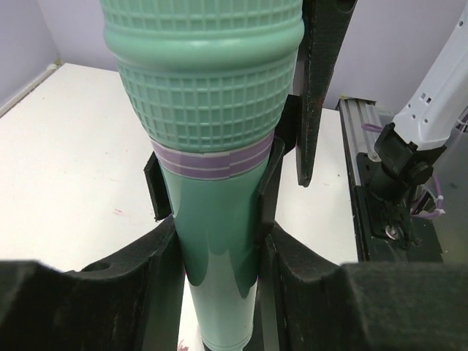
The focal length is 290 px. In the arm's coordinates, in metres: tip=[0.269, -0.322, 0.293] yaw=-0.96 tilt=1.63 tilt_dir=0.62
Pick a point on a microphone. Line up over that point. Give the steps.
Microphone: at (207, 66)
Spot straight below the gripper: (215, 347)
Offset right in the picture ≈ -0.006 m
Offset up in the picture ≈ -0.033 m (measured in the arm's xy plane; from this camera angle, the point appears above the landing spot)
Picture right, in the arm's axes = (cos(yaw), sin(yaw)) = (cos(-0.96), sin(-0.96)) = (0.574, -0.819)
Picture up, in the arm's axes = (-sin(yaw), cos(yaw)) = (0.819, 0.574)
Move = offset right × picture right + offset up × picture up = -0.006 × (0.574, -0.819) + (-0.033) × (0.819, 0.574) = (-0.030, -0.014) m
Target = tip + move = (0.269, -0.322) + (-0.030, -0.014) = (0.239, -0.336) m
Length of the move = √((-0.030)² + (-0.014)²) = 0.033 m
Already lined up (within 0.02 m)? 0.033 ≥ 0.02, so no
